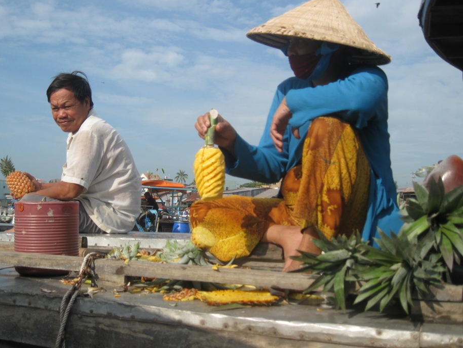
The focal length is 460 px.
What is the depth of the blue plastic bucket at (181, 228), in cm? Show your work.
Opposite edges: (172, 227), (190, 227)
Actual span ≈ 38.6 cm
Span in the image = 190 − 172 = 18 px
Distance from the camera = focal length × actual span ÷ span in the image = 460 × 38.6 ÷ 18 = 986.4 cm
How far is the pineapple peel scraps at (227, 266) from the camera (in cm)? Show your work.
Opposite edges: (211, 268), (237, 264)
Actual span ≈ 10.8 cm
Span in the image = √((237 − 211)² + (268 − 264)²) = 26 px
Distance from the camera = focal length × actual span ÷ span in the image = 460 × 10.8 ÷ 26 = 191.1 cm
